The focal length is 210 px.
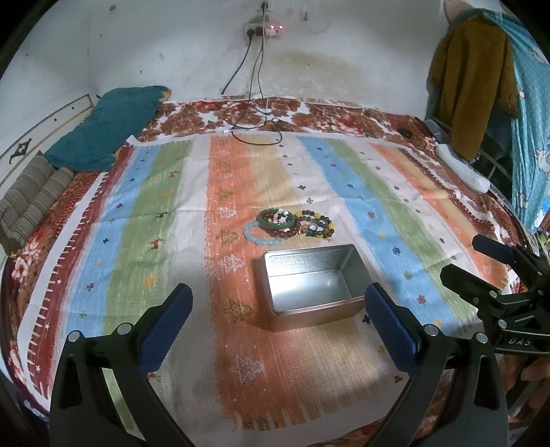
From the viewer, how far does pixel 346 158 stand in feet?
2.201

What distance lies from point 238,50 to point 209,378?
116.0 centimetres

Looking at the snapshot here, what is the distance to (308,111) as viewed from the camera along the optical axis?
0.908 meters

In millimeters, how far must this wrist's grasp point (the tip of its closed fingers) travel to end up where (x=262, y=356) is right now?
168

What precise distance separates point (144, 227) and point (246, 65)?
90.6 centimetres

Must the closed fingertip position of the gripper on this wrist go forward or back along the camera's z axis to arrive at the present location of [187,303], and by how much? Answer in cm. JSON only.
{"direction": "back", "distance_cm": 3.0}

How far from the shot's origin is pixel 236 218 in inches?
16.24

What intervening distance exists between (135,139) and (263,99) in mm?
633

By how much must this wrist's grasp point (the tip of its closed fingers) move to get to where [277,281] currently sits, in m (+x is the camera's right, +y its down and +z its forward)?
(-0.002, 0.048, 0.186)

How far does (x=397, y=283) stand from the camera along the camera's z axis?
1.098ft

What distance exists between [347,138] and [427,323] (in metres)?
0.770

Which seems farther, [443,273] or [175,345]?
[175,345]

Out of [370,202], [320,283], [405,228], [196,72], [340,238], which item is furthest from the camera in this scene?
[196,72]

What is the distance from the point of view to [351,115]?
3.111 ft

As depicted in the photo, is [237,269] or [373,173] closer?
[237,269]

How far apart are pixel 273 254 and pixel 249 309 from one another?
0.283ft

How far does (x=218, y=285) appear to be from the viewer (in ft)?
0.979

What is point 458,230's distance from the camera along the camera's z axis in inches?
18.73

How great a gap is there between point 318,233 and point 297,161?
0.283 m

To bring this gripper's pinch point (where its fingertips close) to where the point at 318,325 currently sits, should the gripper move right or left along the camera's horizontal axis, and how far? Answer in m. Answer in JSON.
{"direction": "right", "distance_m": 0.057}

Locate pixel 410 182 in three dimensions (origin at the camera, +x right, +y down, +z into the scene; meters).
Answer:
(0.465, -0.158, 0.629)

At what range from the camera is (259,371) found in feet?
0.712

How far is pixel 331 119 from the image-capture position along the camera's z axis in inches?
35.57

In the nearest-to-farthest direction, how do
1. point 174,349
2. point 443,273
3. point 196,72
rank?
1. point 443,273
2. point 174,349
3. point 196,72

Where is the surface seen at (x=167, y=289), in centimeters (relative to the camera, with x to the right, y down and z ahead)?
(-17.1, 9.6, 28.2)

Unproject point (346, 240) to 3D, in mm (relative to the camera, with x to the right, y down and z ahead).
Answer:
(134, 26, 403)

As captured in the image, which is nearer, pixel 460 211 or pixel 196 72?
pixel 460 211
